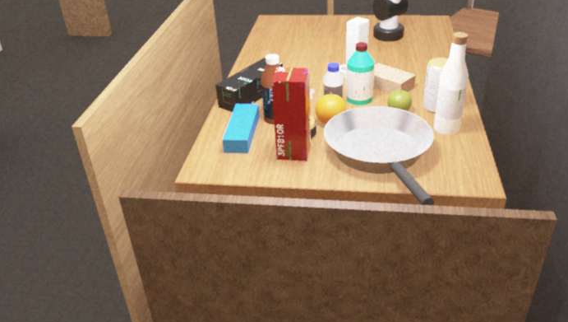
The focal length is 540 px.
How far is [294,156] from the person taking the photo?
120.4 cm

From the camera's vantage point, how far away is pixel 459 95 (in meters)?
1.22

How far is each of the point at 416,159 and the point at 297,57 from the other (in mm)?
663

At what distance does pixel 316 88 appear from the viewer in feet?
4.92

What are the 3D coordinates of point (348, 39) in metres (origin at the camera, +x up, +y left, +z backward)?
(0.313, -0.167, -1.402)

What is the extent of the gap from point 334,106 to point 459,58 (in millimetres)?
298

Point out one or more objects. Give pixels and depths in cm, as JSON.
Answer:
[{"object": "bottle", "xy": [360, 76], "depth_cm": 136.2}, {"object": "box", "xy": [392, 79], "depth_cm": 143.5}, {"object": "pan", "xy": [381, 142], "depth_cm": 124.8}]

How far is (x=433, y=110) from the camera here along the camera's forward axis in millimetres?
1352

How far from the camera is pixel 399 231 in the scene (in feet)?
2.88

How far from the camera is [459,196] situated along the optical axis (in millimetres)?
1084

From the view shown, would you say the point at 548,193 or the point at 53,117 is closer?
the point at 548,193

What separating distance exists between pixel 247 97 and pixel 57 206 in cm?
110.6

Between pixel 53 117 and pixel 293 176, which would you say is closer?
pixel 293 176

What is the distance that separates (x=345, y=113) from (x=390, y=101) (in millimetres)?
130

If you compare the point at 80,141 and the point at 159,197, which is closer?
the point at 159,197

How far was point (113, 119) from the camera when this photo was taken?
124.9cm

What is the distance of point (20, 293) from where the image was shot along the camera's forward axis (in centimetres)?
174.2

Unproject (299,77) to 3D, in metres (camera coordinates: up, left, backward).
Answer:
(0.172, -0.032, -1.118)
